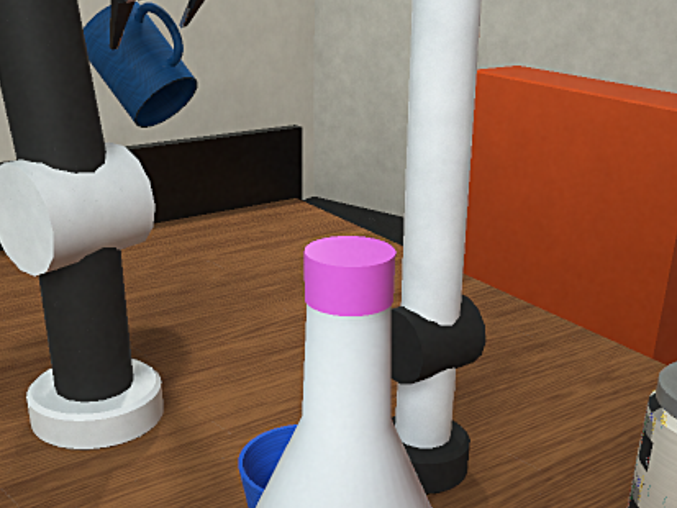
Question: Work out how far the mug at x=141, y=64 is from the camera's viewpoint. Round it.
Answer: roughly 37 inches

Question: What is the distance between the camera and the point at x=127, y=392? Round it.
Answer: roughly 29 inches

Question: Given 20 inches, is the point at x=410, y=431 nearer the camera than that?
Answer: no

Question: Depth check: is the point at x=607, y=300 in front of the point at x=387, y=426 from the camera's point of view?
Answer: no

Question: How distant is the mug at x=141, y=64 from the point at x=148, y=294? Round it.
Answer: roughly 10 inches

